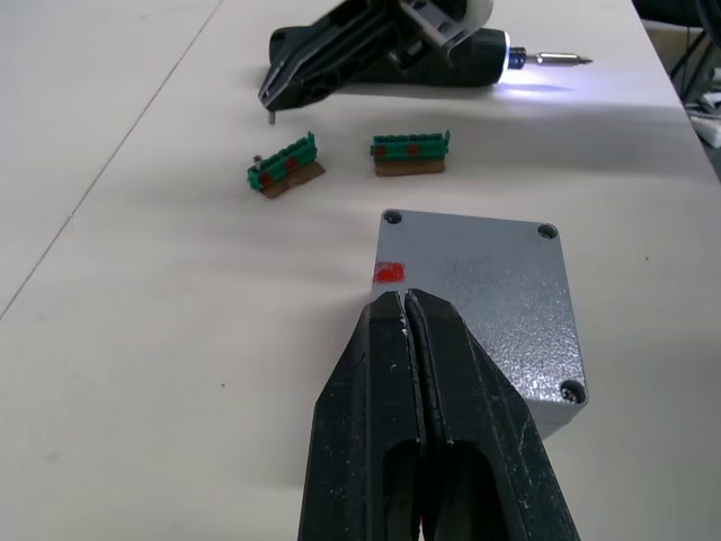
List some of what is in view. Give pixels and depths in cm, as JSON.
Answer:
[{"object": "black electric screwdriver", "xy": [480, 59], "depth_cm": 27.8}, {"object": "lid", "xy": [484, 298], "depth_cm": 14.7}]

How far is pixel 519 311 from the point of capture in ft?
0.471

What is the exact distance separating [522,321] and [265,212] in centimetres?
15.3

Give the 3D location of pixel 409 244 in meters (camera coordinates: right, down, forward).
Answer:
(0.018, -0.010, 0.164)

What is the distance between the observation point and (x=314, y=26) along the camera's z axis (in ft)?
0.772

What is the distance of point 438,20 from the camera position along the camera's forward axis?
0.213m

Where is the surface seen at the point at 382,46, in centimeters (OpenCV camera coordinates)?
(1.1, -11.9, 23.6)

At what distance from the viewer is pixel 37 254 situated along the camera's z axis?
0.736ft

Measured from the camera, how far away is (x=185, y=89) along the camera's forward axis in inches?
11.97

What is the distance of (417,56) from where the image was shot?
256 mm

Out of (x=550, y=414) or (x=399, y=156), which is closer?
(x=550, y=414)

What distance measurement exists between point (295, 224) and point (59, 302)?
0.118m

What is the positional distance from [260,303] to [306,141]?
0.320ft

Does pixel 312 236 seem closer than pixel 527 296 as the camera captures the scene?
No

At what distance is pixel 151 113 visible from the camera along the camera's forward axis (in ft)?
0.957

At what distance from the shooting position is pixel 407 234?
0.167m

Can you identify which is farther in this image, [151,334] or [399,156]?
[399,156]

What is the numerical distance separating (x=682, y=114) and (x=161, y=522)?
0.377 metres
